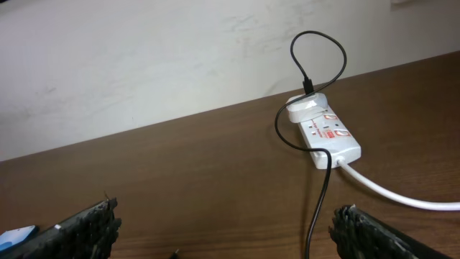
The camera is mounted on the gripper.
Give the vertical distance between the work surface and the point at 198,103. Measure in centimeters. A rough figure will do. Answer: 3cm
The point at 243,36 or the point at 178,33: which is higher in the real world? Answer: The point at 178,33
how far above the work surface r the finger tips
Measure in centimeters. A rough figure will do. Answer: 17cm
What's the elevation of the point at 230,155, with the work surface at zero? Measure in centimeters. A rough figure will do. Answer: 0cm
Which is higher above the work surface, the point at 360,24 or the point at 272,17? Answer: The point at 272,17
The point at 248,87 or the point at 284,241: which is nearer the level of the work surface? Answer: The point at 284,241
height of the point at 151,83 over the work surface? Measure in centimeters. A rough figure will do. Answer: 11cm
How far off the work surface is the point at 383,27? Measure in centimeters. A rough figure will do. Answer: 10cm
